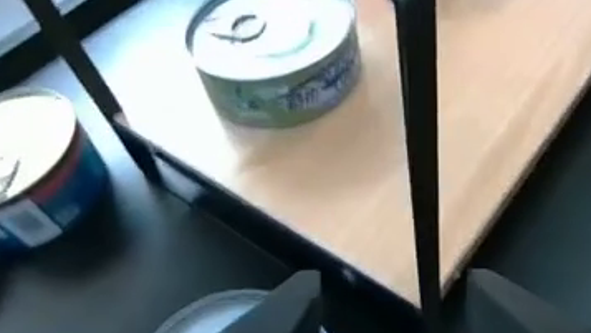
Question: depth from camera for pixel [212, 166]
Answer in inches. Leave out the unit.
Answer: 10.5

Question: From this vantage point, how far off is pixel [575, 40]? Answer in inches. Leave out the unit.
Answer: 10.7

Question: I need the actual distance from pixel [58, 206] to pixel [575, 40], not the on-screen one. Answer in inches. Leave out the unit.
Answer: 11.7

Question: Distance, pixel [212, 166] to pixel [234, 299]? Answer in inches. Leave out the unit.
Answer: 2.6

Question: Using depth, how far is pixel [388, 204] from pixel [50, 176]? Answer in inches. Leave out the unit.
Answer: 7.3

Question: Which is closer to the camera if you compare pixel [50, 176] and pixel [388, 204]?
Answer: pixel [388, 204]

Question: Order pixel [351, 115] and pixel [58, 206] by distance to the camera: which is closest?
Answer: pixel [351, 115]

